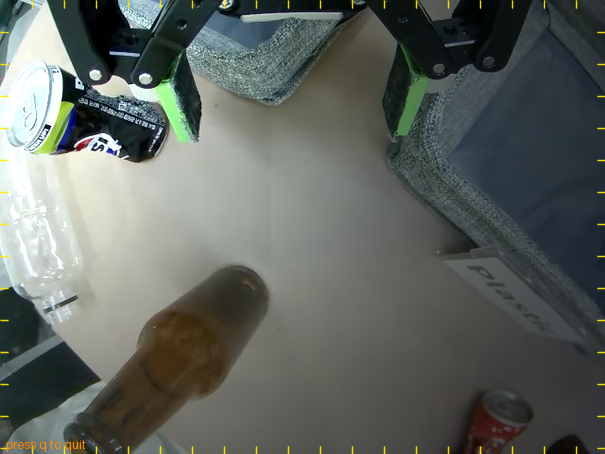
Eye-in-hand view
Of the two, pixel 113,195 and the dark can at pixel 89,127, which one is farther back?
pixel 113,195

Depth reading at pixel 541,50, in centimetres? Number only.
20.8

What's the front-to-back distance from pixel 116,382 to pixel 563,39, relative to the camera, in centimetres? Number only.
7.3

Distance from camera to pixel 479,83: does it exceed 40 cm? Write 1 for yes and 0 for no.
0

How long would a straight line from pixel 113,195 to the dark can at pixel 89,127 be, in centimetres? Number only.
10.9

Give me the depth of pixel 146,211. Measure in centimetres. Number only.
27.9

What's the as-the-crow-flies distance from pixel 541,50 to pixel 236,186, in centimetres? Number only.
27.6

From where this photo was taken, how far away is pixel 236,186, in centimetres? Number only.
26.4

